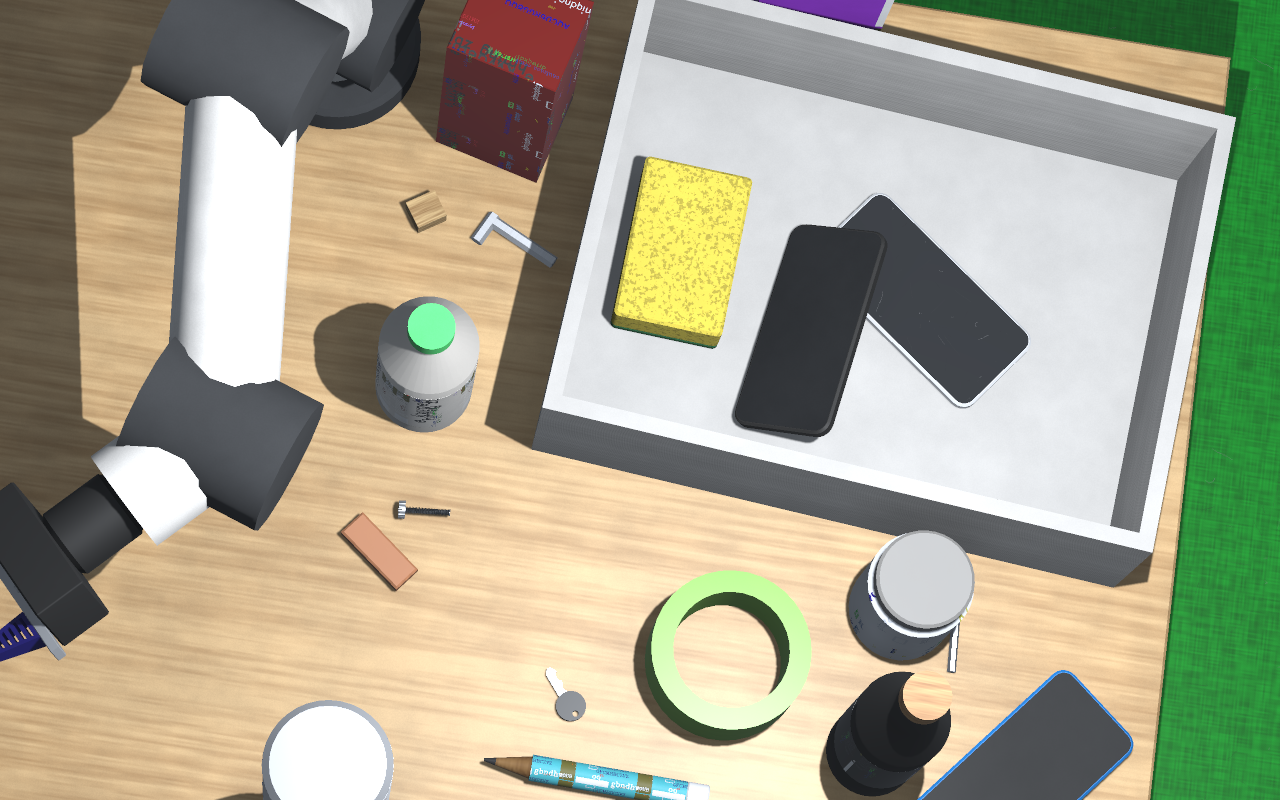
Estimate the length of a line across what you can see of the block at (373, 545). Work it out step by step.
Real span ≈ 5.3 cm
Edges: (351, 522), (407, 580)
Span in pixels = √((407 − 351)² + (580 − 522)²) = 81 px
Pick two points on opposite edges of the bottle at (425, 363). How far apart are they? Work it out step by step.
Real span ≈ 6.2 cm
Edges: (377, 359), (475, 369)
Span in pixels = √((475 − 377)² + (369 − 359)²) = 99 px
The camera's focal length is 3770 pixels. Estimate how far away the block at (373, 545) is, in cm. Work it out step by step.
Distance = focal length × real span / span in pixels = 3770 × 5.3 / 81 = 246.7 cm
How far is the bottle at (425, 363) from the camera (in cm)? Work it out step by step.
Distance = focal length × real span / span in pixels = 3770 × 6.2 / 99 = 236.1 cm
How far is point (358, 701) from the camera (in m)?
2.46
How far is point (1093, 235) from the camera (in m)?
2.58
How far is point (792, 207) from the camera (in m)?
2.56
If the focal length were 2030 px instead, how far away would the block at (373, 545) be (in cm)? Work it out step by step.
Distance = focal length × real span / span in pixels = 2030 × 5.3 / 81 = 132.8 cm
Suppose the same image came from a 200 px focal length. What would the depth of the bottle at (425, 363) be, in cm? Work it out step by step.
Distance = focal length × real span / span in pixels = 200 × 6.2 / 99 = 12.5 cm
